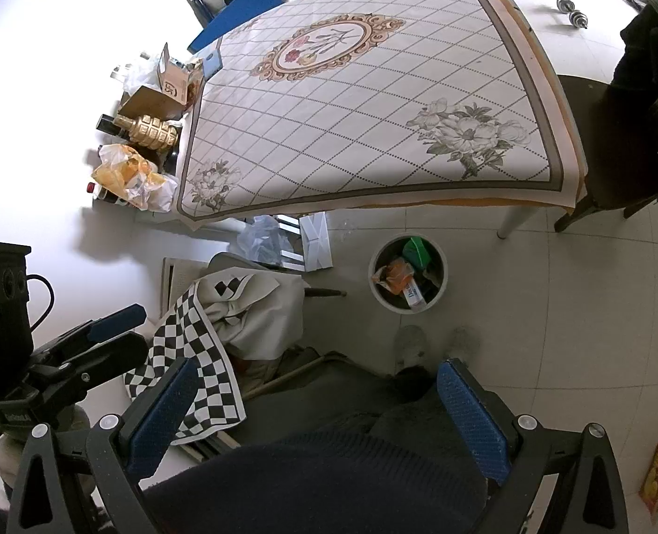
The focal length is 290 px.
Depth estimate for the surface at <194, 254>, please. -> 1073 mm
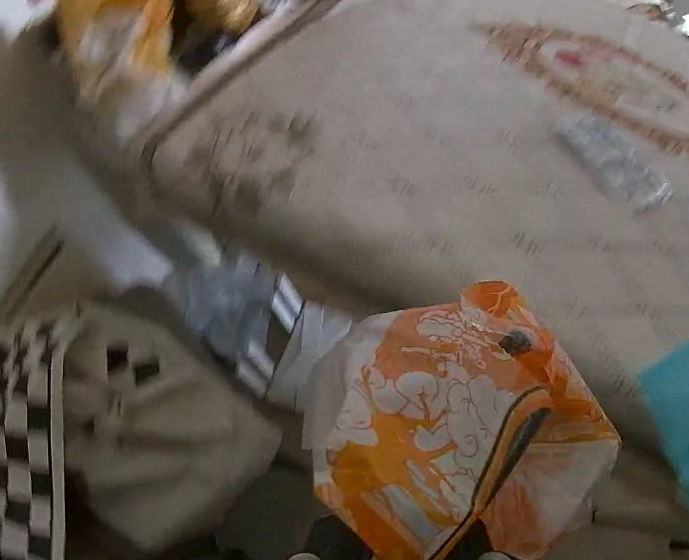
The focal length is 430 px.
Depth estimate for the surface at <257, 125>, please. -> 402 mm
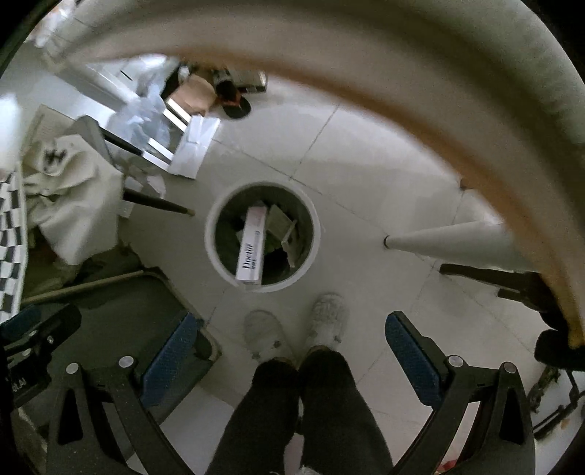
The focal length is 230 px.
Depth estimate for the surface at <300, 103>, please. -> 642 mm
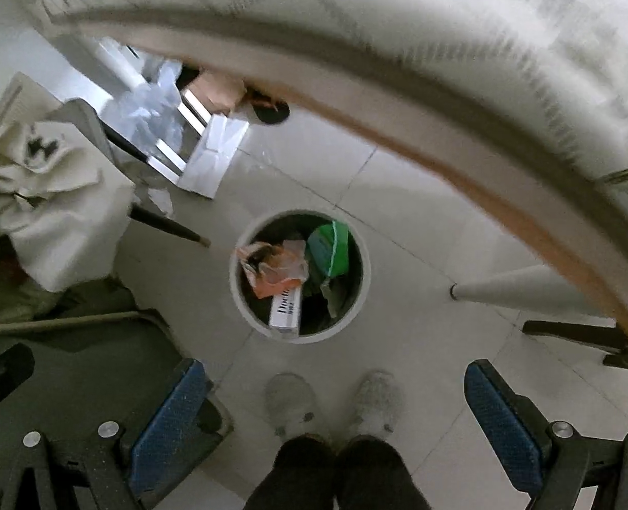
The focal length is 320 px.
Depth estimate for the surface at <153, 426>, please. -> 69 mm
